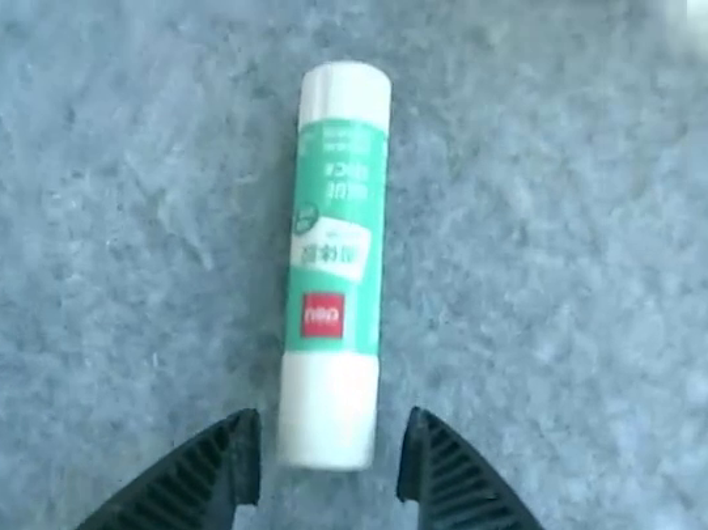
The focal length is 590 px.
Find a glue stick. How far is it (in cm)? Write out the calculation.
Position in the image: (331, 353)
Opposite edges: (324, 467), (347, 62)
Apparent size = √((347 − 324)² + (467 − 62)²) = 406 px
Physical size ≈ 8.1 cm
Distance = focal length × physical size ÷ apparent size = 590 × 8.1 ÷ 406 = 11.8 cm
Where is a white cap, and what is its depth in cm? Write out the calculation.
Position in the image: (348, 90)
Opposite edges: (302, 92), (390, 98)
Apparent size = √((390 − 302)² + (98 − 92)²) = 88 px
Physical size ≈ 1.9 cm
Distance = focal length × physical size ÷ apparent size = 590 × 1.9 ÷ 88 = 12.7 cm
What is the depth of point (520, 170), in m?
0.135
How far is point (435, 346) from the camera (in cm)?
13.1
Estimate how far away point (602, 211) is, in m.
0.133
